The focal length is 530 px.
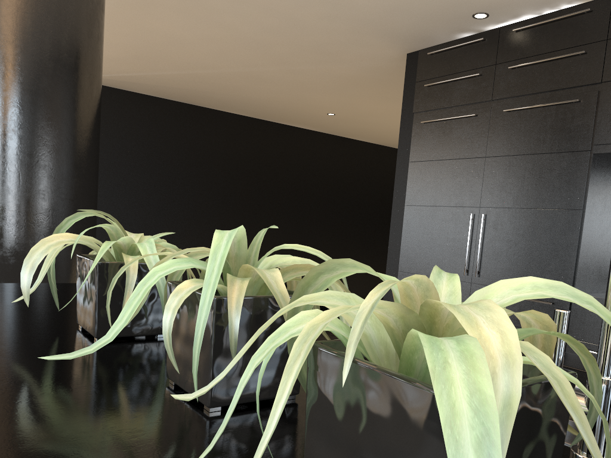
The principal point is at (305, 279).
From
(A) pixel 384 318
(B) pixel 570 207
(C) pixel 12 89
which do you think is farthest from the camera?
(B) pixel 570 207

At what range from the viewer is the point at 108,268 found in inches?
37.5

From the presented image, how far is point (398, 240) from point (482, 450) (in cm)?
411

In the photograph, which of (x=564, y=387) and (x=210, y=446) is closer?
(x=564, y=387)

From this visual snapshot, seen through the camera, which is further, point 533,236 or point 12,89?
point 533,236

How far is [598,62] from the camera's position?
301cm

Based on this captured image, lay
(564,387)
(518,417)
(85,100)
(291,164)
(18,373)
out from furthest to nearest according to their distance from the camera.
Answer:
(291,164) → (85,100) → (18,373) → (518,417) → (564,387)

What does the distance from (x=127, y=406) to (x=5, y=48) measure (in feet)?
7.39

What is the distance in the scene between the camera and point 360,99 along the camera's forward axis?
5.86 meters

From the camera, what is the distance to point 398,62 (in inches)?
176

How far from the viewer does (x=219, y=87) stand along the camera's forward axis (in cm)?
580

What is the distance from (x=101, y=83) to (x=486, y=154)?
2.47 metres

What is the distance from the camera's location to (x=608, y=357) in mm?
561

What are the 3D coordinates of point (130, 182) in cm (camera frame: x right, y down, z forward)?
(-214, -119, 647)

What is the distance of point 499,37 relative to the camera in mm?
3520

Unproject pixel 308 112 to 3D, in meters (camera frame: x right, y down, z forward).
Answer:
(0.04, -2.13, 6.72)

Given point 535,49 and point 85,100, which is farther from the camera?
point 535,49

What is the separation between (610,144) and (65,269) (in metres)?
3.01

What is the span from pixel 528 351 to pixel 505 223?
3.38 metres

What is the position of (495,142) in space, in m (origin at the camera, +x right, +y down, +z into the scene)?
(1.28, -0.92, 3.54)

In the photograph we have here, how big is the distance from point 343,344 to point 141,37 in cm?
463

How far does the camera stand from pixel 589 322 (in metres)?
3.04

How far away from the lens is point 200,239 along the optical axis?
711 cm
